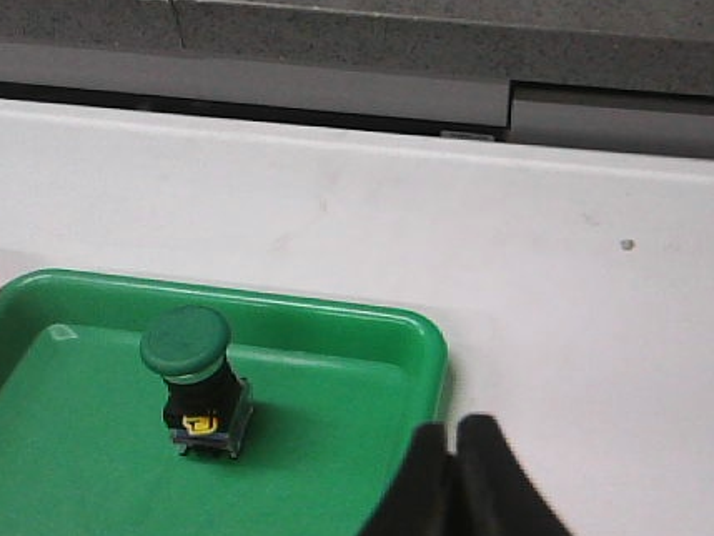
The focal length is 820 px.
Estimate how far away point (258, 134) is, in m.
0.60
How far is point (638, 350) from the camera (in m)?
0.46
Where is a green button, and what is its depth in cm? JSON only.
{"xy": [183, 343], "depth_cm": 36.0}
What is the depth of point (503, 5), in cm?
53.2
